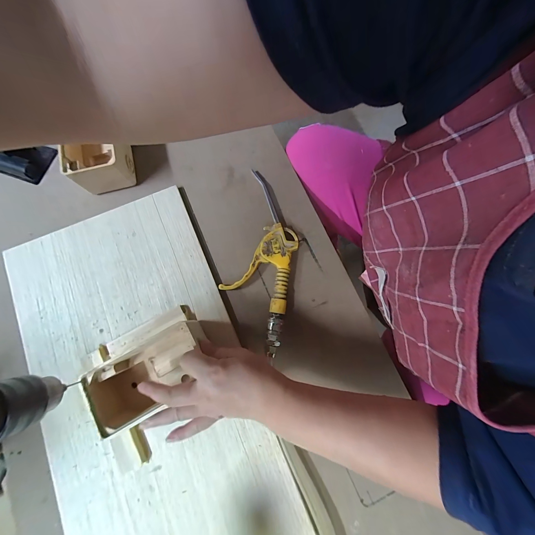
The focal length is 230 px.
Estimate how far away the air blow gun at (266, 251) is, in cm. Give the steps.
Endpoints: (252, 171), (271, 358)
Real size ~ 26.7 cm
Size in the image = sqrt((271 - 252)**2 + (358 - 171)**2) = 188 px
Depth = focal length * real size / size in the image = 230 * 26.7 / 188 = 32.7 cm
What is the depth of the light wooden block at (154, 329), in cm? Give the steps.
Endpoints: (107, 351), (192, 310)
Real size ~ 12.4 cm
Size in the image = sqrt((192 - 107)**2 + (351 - 310)**2) = 94 px
Depth = focal length * real size / size in the image = 230 * 12.4 / 94 = 30.3 cm
